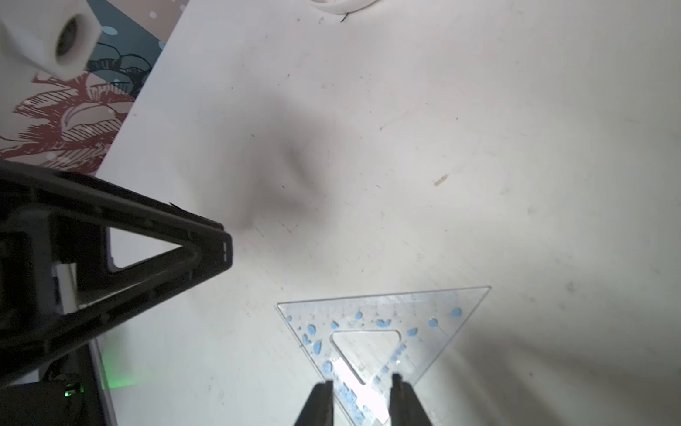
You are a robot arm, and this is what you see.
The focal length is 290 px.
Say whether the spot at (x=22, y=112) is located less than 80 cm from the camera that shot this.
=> Yep.
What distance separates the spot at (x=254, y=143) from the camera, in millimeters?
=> 229 mm.
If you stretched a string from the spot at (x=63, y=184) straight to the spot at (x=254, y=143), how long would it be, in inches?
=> 5.8 in.
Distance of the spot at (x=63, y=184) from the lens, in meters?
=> 0.089 m.
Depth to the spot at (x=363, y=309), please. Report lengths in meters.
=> 0.147 m.
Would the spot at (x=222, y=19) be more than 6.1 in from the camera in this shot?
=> Yep.
